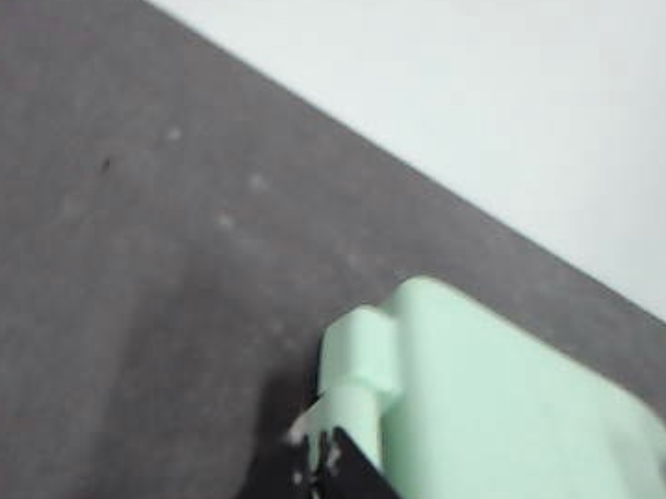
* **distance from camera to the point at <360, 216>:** 62.2 cm
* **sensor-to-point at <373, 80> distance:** 73.2 cm
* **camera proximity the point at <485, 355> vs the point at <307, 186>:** The point at <485, 355>
